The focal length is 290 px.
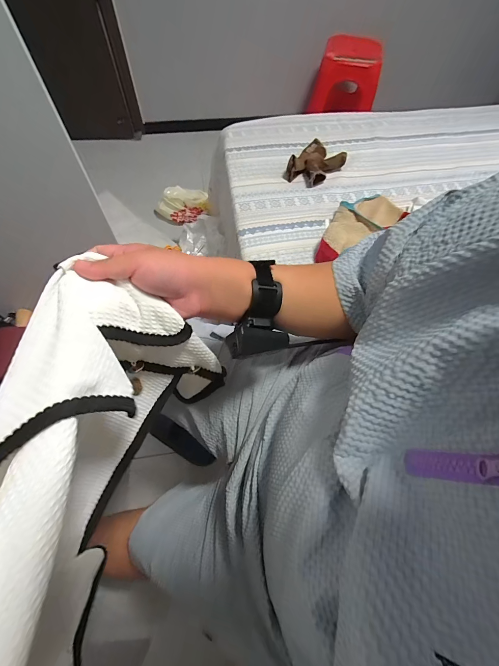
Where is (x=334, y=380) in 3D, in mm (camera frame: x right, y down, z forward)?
(89, 48, 316)

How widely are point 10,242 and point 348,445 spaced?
0.950 m

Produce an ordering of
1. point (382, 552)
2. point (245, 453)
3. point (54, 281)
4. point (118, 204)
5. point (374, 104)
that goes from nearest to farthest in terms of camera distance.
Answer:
1. point (382, 552)
2. point (54, 281)
3. point (245, 453)
4. point (118, 204)
5. point (374, 104)

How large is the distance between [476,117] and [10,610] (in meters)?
1.788

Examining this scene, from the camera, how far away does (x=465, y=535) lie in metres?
0.168

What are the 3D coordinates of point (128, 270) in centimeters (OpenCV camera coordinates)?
(-11.3, -6.0, 26.7)

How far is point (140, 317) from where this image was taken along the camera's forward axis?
28.2 cm

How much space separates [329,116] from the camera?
1.093 metres

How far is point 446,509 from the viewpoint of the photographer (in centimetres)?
18.1

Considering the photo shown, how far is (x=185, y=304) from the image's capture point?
0.291 metres

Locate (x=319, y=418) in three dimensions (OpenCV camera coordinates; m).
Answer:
(0.067, 0.081, 0.293)

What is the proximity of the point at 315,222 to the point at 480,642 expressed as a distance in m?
0.783

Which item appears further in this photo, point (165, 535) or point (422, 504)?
point (165, 535)

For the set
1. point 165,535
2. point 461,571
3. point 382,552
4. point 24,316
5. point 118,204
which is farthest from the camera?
point 118,204

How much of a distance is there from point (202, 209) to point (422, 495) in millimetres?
1515

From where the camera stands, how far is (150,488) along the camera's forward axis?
85.7 centimetres

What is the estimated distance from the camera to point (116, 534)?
0.688 metres

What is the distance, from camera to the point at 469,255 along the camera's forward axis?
18.5 cm

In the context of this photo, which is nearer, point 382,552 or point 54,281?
point 382,552

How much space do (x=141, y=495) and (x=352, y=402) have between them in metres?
0.816

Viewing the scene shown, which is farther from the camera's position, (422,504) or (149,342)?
(149,342)

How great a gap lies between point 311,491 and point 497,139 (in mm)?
1514

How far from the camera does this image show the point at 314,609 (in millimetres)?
224
